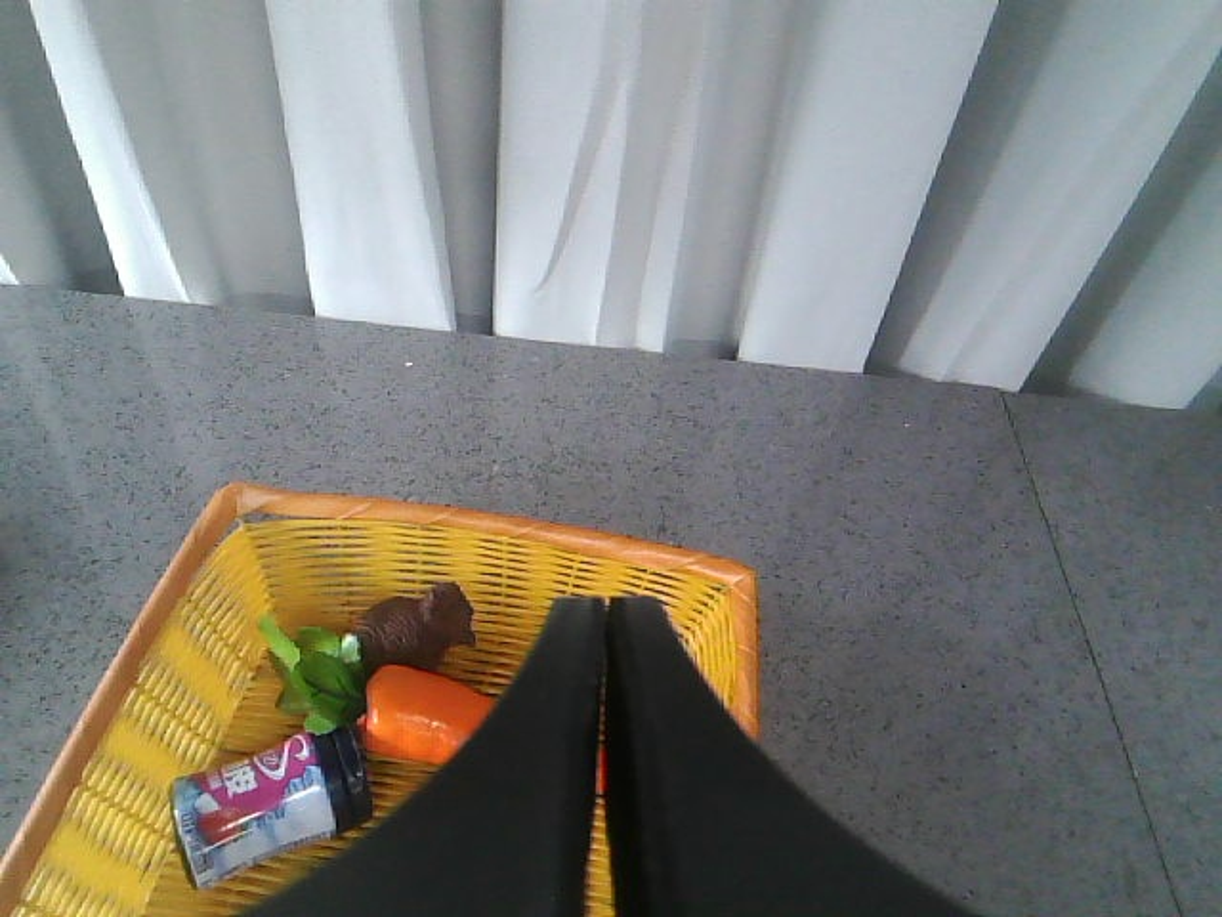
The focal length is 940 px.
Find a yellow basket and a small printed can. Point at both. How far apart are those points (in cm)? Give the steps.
Yellow basket: at (184, 698), depth ~ 44.5 cm
Small printed can: at (294, 793), depth ~ 41.2 cm
Gap across the image ~ 7.1 cm
Depth gap = 44.5 - 41.2 = 3.3 cm
Total distance = sqrt(gap across the image**2 + depth gap**2) = sqrt(7.1**2 + 3.3**2) = 7.8 cm
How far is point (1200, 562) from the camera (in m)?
0.620
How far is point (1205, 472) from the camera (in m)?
0.677
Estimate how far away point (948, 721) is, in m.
0.526
